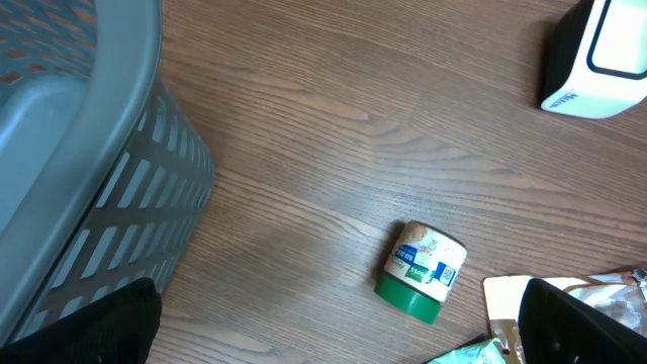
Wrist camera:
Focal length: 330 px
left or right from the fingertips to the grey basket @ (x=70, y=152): left
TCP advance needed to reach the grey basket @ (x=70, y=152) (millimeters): 23
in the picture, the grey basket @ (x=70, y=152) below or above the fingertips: above
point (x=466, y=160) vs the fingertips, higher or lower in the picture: higher
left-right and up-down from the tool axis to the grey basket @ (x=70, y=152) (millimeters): 78 left; 37 up
